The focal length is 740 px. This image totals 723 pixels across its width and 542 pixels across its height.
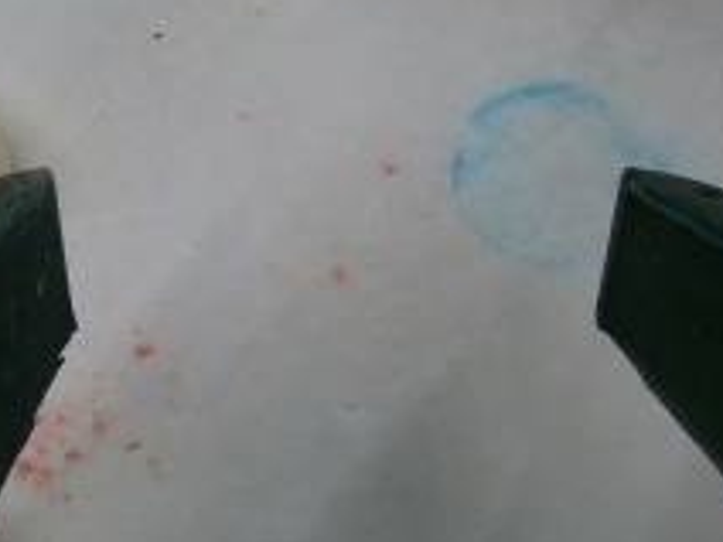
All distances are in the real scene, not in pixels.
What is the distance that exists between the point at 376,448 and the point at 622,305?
0.197ft

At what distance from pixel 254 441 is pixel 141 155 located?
8.3 centimetres

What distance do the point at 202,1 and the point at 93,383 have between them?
116 millimetres

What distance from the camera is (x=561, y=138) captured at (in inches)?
6.73

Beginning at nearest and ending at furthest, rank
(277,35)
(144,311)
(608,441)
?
1. (608,441)
2. (144,311)
3. (277,35)

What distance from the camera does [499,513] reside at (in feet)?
0.444

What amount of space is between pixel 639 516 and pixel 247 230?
0.099m

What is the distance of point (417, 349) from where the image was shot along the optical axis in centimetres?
15.2

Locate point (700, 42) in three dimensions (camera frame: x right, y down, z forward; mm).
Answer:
(78, -53, 178)

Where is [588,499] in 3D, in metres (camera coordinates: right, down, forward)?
(0.040, 0.040, 0.135)

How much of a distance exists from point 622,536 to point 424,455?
0.036 metres

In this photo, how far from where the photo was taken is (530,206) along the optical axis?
6.46 inches

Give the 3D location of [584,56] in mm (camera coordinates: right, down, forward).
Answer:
(53, -51, 181)

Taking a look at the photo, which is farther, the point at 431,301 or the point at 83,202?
the point at 83,202

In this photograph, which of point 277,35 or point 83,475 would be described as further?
point 277,35

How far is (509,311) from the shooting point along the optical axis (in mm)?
153

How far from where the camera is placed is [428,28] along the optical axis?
0.630ft

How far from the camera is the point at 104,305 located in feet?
0.546

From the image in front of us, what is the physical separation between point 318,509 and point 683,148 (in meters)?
0.108

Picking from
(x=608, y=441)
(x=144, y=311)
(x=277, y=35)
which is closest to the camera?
(x=608, y=441)

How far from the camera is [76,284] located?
0.170m

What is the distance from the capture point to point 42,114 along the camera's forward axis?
198mm
